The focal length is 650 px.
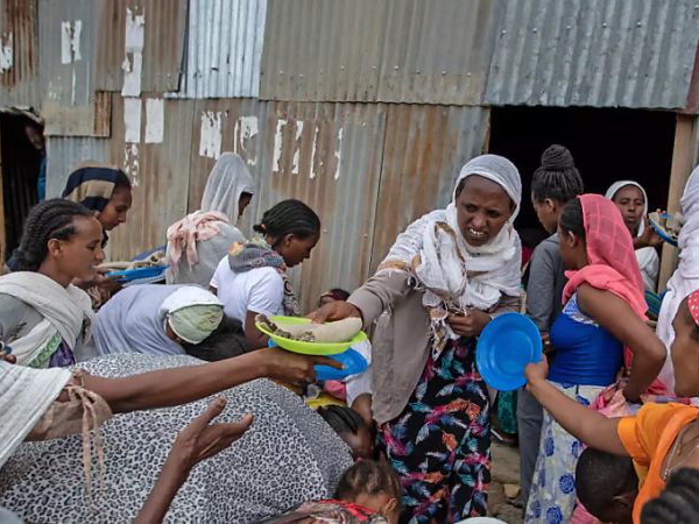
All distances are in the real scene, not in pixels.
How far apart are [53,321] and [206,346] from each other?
920 mm

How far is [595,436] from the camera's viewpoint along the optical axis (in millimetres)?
1956

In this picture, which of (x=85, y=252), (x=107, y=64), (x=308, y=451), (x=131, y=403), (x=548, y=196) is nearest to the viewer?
(x=131, y=403)

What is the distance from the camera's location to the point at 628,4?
4.04 metres

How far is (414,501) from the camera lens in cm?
293

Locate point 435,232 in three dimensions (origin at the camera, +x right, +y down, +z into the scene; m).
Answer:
(0.37, -0.13, 2.76)

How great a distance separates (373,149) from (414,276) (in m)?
2.70

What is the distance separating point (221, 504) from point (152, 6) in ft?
20.1

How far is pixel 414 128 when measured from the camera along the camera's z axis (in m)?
5.04

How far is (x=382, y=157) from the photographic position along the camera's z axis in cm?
523

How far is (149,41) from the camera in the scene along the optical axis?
22.4 ft

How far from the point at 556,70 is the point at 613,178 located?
3.66 metres

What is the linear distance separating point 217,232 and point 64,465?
8.55 feet

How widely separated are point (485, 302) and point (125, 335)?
69.7 inches

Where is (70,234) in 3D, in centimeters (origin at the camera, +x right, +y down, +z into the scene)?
(-116, -11, 273)

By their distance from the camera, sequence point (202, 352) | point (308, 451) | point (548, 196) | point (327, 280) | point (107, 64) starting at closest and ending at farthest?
point (308, 451) < point (202, 352) < point (548, 196) < point (327, 280) < point (107, 64)

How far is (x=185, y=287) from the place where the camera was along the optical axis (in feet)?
10.8

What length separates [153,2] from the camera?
6730 mm

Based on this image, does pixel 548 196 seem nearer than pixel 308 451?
No

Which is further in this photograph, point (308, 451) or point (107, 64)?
point (107, 64)

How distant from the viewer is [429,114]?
195 inches

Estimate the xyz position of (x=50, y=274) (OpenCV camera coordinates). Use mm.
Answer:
(-1245, 51, 2740)

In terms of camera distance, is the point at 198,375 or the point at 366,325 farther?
the point at 366,325
